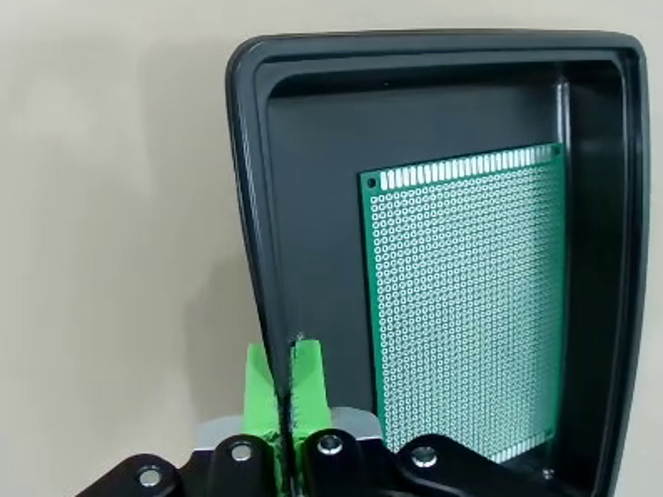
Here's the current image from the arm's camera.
(1) Find out if point x=388, y=477 is farther than 20 centimetres from the camera
Return a boolean.
Solution: False
(2) what's the real distance point x=334, y=29 to point x=388, y=477
(in centimetres)
Solution: Approx. 16.5 centimetres
(3) From where this photo was taken, how far away is point x=361, y=214, in centimetres?
Solution: Approx. 17.0 centimetres
(4) What's the camera's distance to point x=488, y=264, in centimetres?
Solution: Approx. 18.8 centimetres
(5) Measure the straight-line distance from point x=553, y=237 to point x=488, y=264. (in centimetres)
Solution: Approx. 2.8 centimetres
(6) Checking: how far is point x=334, y=29 from my camera right now, in centimetres?
Solution: Approx. 21.3 centimetres
(7) what depth is point x=269, y=354 at
(in centimetres)
Solution: Approx. 13.5 centimetres
